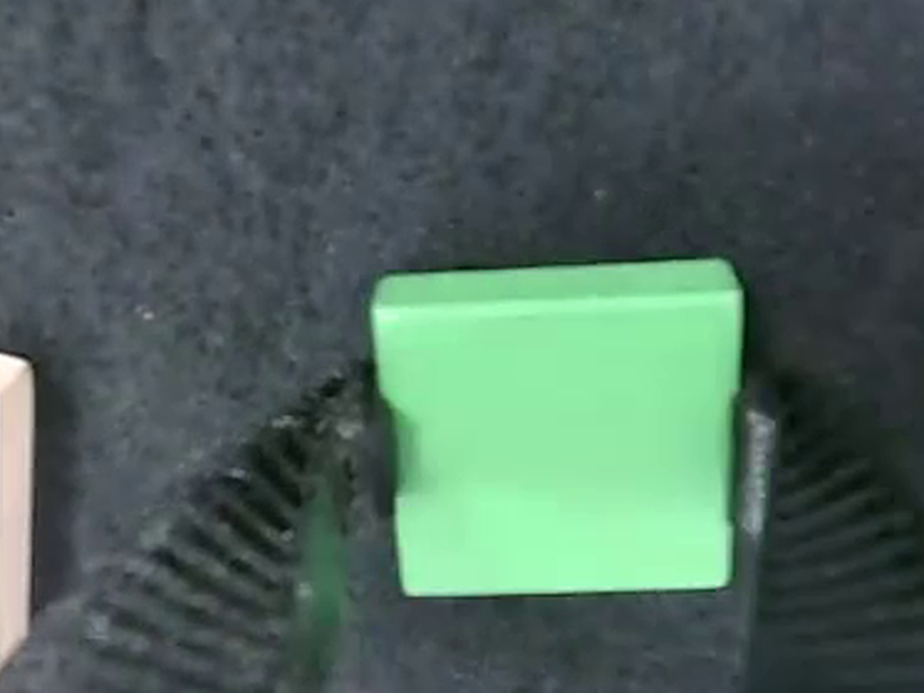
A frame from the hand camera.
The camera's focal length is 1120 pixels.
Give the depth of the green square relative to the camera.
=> About 11.3 cm.
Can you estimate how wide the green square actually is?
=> About 3.4 cm.
